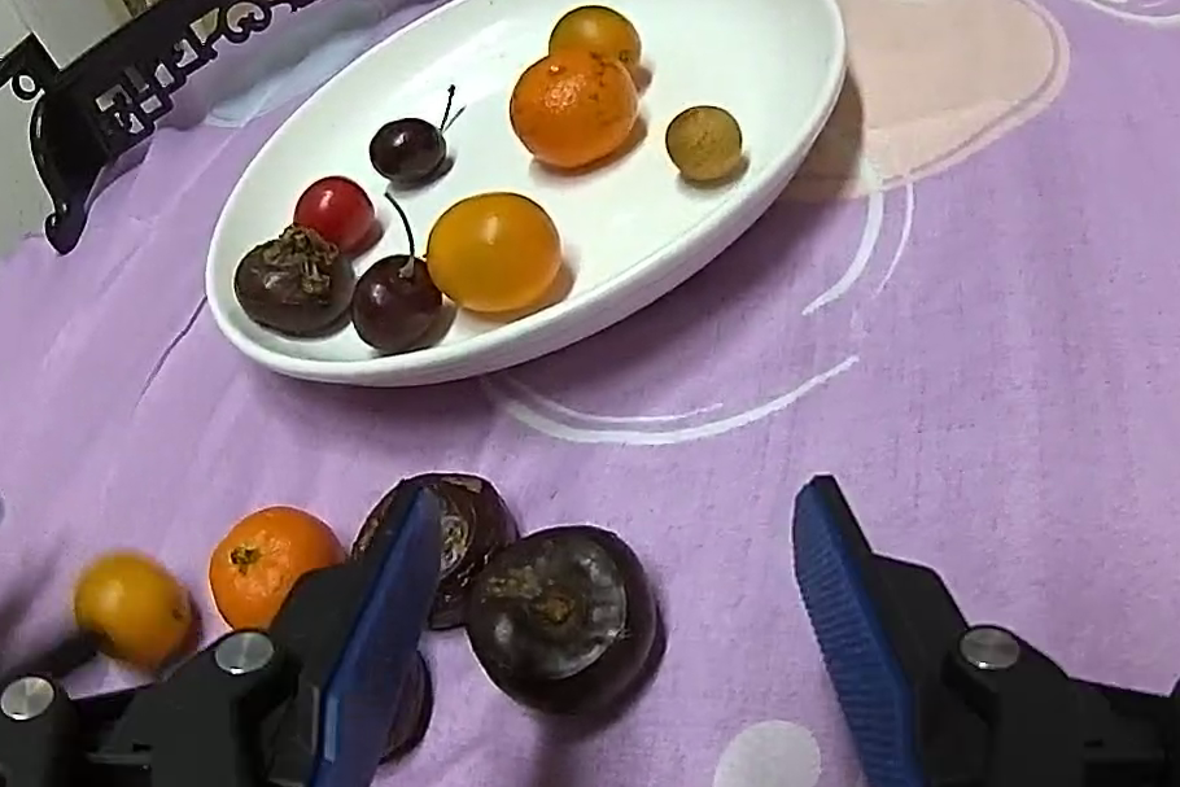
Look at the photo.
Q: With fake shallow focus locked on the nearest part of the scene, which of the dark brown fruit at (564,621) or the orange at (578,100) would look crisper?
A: The dark brown fruit
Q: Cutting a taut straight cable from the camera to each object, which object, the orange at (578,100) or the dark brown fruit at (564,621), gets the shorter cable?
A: The dark brown fruit
